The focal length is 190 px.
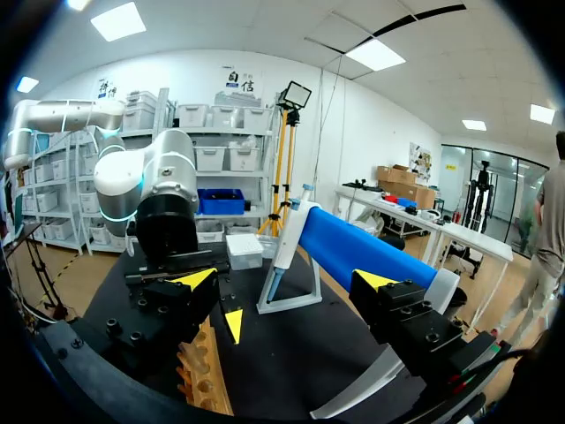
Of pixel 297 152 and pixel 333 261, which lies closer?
pixel 333 261

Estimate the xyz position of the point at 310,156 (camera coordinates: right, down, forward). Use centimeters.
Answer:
(33.6, -70.5, 254.7)

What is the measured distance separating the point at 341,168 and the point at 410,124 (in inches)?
94.05

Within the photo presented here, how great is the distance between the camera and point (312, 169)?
2.610 metres

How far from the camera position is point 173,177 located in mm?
224

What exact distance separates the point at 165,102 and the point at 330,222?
189.6 centimetres

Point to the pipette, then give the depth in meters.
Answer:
(282, 252), 0.296 meters

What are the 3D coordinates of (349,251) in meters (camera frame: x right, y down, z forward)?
(0.073, 0.052, 0.204)

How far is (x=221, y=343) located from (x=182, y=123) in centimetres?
179.4

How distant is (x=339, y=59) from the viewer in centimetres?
190.4

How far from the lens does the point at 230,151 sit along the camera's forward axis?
1624 mm

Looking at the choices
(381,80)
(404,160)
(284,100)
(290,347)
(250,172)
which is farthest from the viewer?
(404,160)

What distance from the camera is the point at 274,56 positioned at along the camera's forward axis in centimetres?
198.9

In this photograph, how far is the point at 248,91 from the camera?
202.6 cm

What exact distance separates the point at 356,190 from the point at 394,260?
2202mm

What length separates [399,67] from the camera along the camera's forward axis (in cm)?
168.2

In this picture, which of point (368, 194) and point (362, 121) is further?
point (362, 121)

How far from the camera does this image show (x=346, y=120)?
8.683ft
